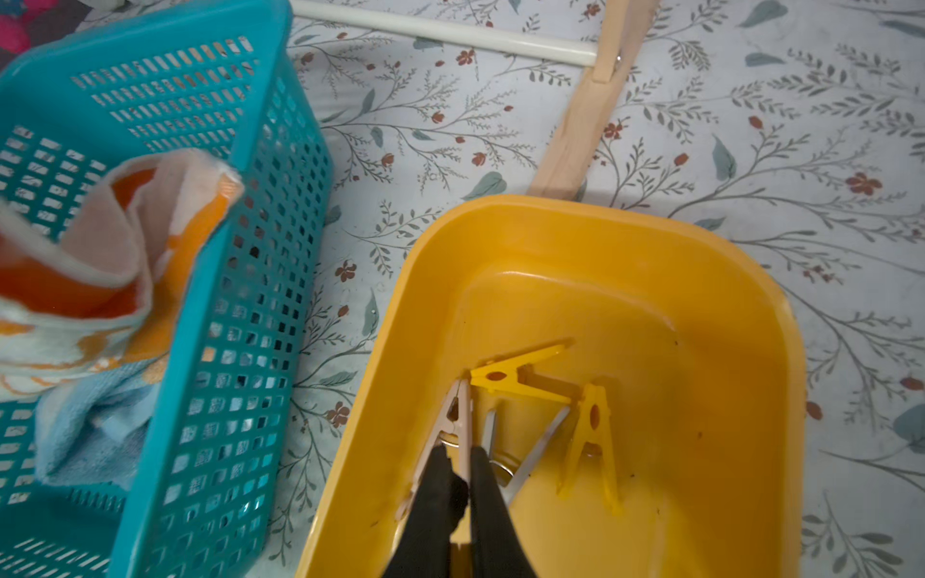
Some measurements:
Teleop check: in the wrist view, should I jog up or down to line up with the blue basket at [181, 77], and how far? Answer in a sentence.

That's 4.3 in up, gripper frame.

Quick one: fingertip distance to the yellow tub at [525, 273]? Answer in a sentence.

That's about 5.3 in.

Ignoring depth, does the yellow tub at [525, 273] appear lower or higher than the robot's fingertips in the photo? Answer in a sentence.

In the photo, the yellow tub at [525, 273] appears higher than the robot's fingertips.

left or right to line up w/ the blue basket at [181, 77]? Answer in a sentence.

I'd say left.

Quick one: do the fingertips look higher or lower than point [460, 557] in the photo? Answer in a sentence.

In the photo, the fingertips appear higher than point [460, 557].

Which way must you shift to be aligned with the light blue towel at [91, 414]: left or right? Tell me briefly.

From what I can see, left.

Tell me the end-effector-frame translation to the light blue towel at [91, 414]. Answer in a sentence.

The gripper should go 8.0 in left, 2.0 in down and 2.5 in forward.

